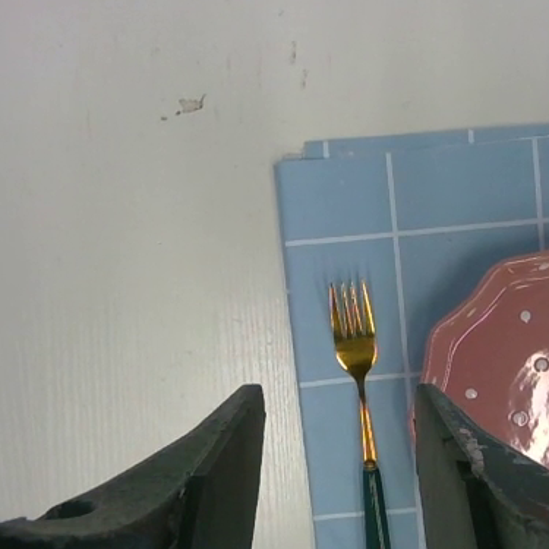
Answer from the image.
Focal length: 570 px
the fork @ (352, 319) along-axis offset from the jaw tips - 13.2 centimetres
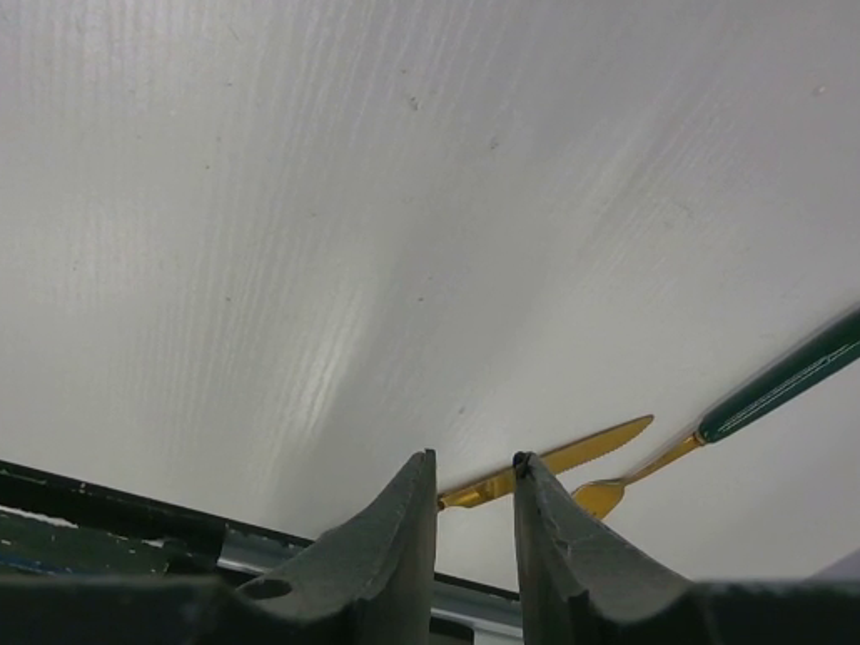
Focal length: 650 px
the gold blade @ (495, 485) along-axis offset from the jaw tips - 7.9 centimetres
